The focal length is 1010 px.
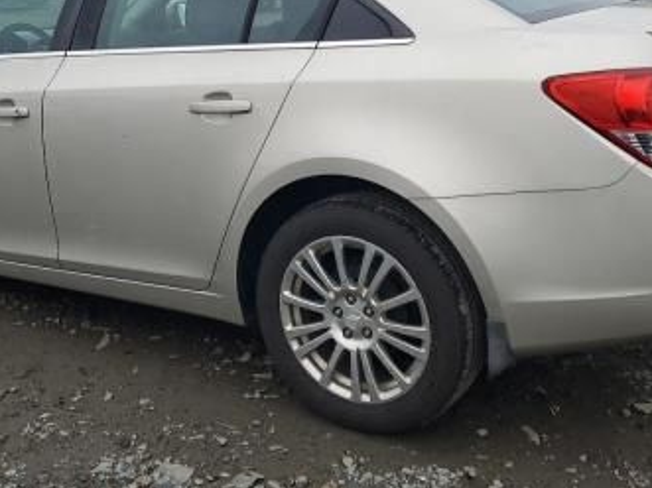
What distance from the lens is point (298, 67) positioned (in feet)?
10.0

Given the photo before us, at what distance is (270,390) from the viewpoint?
11.4 ft

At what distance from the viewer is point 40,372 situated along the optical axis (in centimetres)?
361

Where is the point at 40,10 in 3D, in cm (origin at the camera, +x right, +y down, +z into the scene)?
(-109, -89, 375)

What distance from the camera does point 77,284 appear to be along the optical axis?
372 centimetres

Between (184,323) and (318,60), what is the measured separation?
143 centimetres

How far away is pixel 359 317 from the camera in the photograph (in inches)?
121

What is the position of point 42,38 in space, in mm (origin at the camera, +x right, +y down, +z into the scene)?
(-1063, -771, 3681)

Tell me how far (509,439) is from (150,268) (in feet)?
4.30

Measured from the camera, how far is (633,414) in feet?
10.9

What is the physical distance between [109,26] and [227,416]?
4.69 ft

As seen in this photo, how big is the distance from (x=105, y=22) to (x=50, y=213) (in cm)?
73

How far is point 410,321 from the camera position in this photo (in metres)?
3.02

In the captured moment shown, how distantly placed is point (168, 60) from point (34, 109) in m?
0.59

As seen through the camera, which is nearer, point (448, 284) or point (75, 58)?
point (448, 284)

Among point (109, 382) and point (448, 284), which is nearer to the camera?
point (448, 284)

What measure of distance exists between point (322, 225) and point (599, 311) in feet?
2.71

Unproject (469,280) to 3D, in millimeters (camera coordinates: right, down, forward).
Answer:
(406, 101, 2898)

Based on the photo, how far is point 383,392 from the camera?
310cm

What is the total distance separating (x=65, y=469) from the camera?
118 inches
